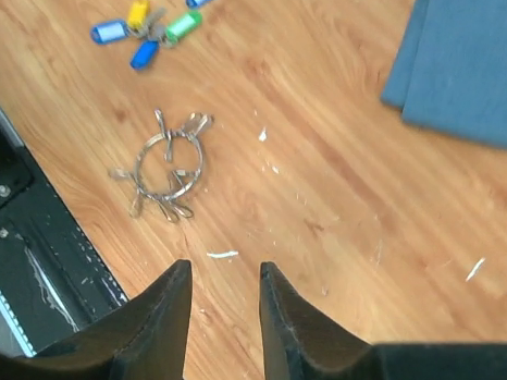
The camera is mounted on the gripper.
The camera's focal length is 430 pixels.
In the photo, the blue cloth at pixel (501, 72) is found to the right of the gripper.
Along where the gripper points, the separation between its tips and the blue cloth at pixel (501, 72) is 302 millimeters.
